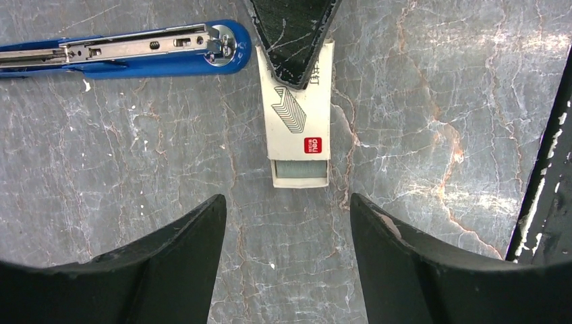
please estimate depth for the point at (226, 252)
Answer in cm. The camera is 25.1 cm from the point at (226, 252).
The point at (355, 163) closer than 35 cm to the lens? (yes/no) Yes.
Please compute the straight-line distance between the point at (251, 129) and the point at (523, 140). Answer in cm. That's roughly 18.0 cm.
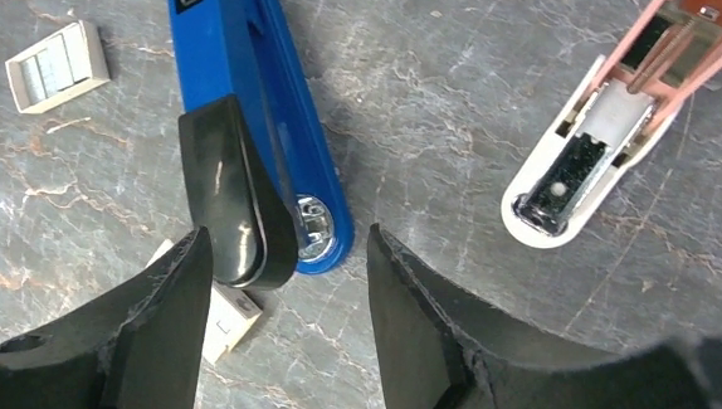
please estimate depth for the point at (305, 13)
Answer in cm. The camera is 22.3 cm from the point at (305, 13).
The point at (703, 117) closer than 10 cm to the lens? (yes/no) No.
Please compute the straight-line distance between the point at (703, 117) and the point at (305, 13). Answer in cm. That's roughly 14.7 cm.
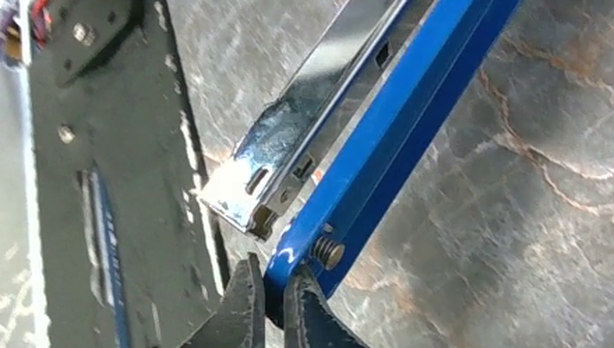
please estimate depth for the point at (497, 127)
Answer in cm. The camera is 17.4 cm from the point at (497, 127).
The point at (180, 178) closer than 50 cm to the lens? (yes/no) Yes.
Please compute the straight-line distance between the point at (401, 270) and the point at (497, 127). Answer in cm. That's roughly 4.9 cm.
